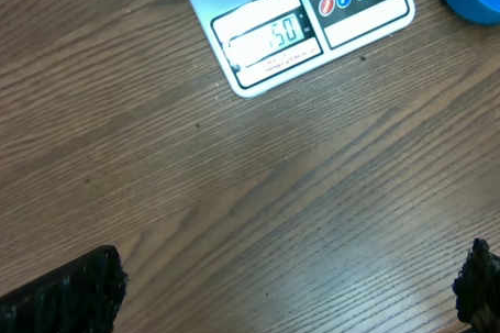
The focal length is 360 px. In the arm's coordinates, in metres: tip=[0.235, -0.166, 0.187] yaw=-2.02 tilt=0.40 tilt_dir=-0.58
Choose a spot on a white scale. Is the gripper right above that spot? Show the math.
White scale: pixel (293, 8)
Spot straight below the gripper: (284, 168)
Error right in the image: about 0.006 m
Error up in the image: about 0.122 m
Image right, in the arm's axes = (cos(yaw), sin(yaw)) = (cos(-2.02), sin(-2.02)) = (-0.434, -0.901)
Image up, in the arm's axes = (-sin(yaw), cos(yaw)) = (0.901, -0.434)
Move = error right * image right + error up * image up = 0.006 * (-0.434, -0.901) + 0.122 * (0.901, -0.434) = (0.107, -0.058) m
Goal = tip + move = (0.235, -0.166) + (0.107, -0.058) = (0.342, -0.224) m
Length of the move = sqrt(0.107^2 + (-0.058)^2) = 0.122 m
Lined up (within 0.02 m)? 0.122 >= 0.02, so no
